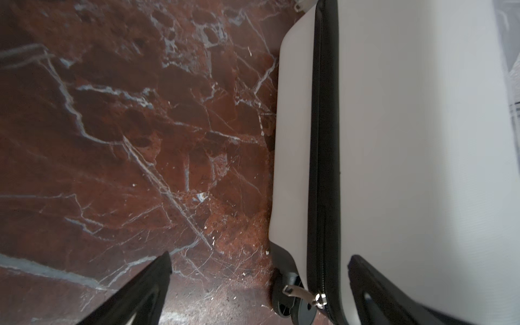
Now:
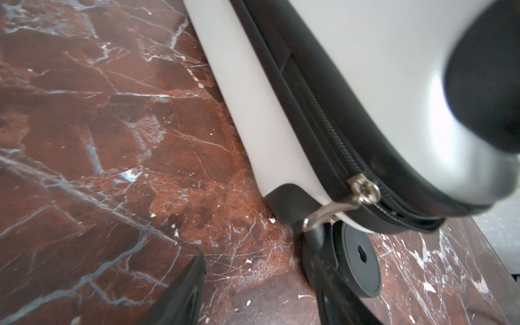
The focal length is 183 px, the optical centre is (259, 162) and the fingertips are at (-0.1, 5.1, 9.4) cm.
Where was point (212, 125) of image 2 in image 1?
[258, 170]
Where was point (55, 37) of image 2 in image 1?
[187, 74]
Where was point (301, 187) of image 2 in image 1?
[295, 261]
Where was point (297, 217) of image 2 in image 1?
[283, 269]
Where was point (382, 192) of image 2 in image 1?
[328, 309]
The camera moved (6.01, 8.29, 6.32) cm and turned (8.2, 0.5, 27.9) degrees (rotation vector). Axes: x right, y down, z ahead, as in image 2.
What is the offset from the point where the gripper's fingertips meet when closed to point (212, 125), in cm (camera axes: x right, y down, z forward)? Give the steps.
Match in image 1: (258, 170)
Lens distortion: small
With the camera's turn undone = (258, 170) rotated by (-8.2, -0.5, -27.9) degrees = (267, 195)
Shift in y = 195 − 125 = 70 px
Pixels from centre = 195 − 162 = 33 px
Depth = (focal length × move down − pixels from centre × move ahead) ÷ shift = (183 × 8.29 − 33 × 6.32) ÷ 70 = (1517.07 − 208.56) ÷ 70 = 1308.51 ÷ 70 = 18.7 cm
Right of the camera ≈ -4.8 cm
Down from the camera ≈ -3.5 cm
Offset = (right, down, depth) − fingertips = (-4.8, -3.5, 18.7) − (-0.1, 5.1, 9.4) = (-4.7, -8.6, 9.3) cm
If I closed now, would that point be between the fingertips? no
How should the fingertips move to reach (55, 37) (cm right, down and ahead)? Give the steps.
Match in image 1: (187, 74)
Lens distortion: small
With the camera's turn undone = (187, 74) rotated by (-8.2, -0.5, -27.9) degrees = (163, 145)
Shift in x = 163 − 55 = 108 px
Pixels from centre = 163 − 259 = -96 px
Depth = (focal length × move right − pixels from centre × move ahead) ÷ shift = (183 × 6.01 − (-96) × 6.32) ÷ 108 = (1099.83 − (-606.72)) ÷ 108 = 1706.55 ÷ 108 = 15.8 cm
Right of the camera ≈ -17.6 cm
Down from the camera ≈ -10.1 cm
Offset = (right, down, depth) − fingertips = (-17.6, -10.1, 15.8) − (-0.1, 5.1, 9.4) = (-17.5, -15.2, 6.4) cm
If I closed now, would that point be between the fingertips? no
